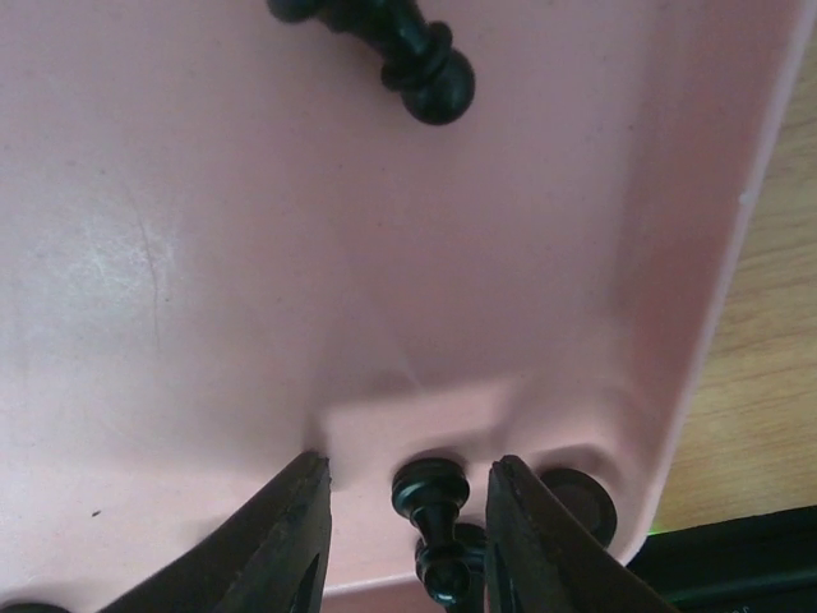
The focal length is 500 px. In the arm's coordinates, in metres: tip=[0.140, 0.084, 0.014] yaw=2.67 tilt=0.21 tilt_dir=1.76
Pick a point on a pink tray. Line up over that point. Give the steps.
Pink tray: at (262, 267)
Where the gripper would land: (414, 478)
Error right in the picture ≈ -0.021 m
Error up in the picture ≈ 0.046 m
Picture right, in the arm's axes = (cos(yaw), sin(yaw)) = (cos(2.67), sin(2.67)) = (-0.891, 0.454)
Picture up, in the arm's axes = (-sin(yaw), cos(yaw)) = (-0.454, -0.891)
Move = error right · picture right + error up · picture up = -0.021 · (-0.891, 0.454) + 0.046 · (-0.454, -0.891) = (-0.002, -0.051) m
Goal = tip + move = (0.140, 0.084) + (-0.002, -0.051) = (0.138, 0.033) m
Length of the move = √((-0.002)² + (-0.051)²) = 0.051 m
Lined up already (within 0.02 m)? 0.051 ≥ 0.02, so no
